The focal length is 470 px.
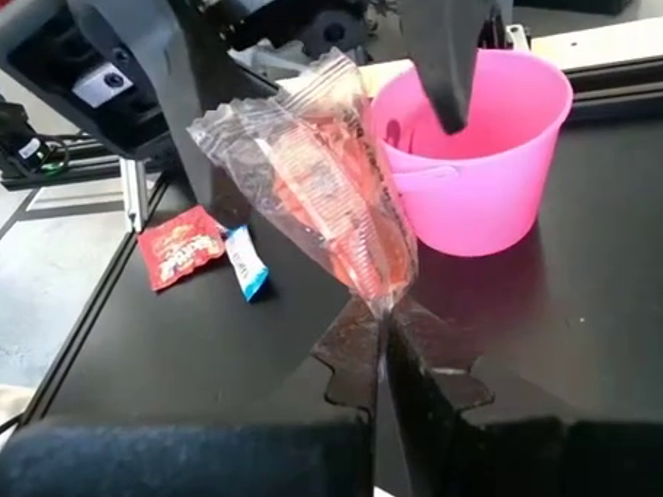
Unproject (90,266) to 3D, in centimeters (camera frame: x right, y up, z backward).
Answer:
(-93.6, -7.0, -182.5)

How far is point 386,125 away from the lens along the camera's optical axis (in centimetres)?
39.1

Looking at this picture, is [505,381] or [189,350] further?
[189,350]

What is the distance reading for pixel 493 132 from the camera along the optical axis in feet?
1.361

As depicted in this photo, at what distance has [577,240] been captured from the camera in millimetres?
381

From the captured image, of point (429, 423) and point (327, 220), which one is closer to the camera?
point (429, 423)

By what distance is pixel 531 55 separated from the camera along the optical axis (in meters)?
0.358

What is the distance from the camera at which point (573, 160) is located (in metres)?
0.442

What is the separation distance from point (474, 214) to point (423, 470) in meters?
0.293

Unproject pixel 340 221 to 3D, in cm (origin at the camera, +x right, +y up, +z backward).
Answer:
(0.2, 0.5, -9.5)

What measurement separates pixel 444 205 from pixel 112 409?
311 mm

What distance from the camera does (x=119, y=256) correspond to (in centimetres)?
52.1

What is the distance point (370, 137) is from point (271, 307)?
0.329m

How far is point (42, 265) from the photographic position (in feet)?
6.278

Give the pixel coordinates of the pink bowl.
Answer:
[471, 150]

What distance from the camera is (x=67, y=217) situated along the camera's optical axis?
211.3 centimetres

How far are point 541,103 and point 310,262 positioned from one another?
9.20 inches

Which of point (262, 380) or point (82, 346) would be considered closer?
point (262, 380)
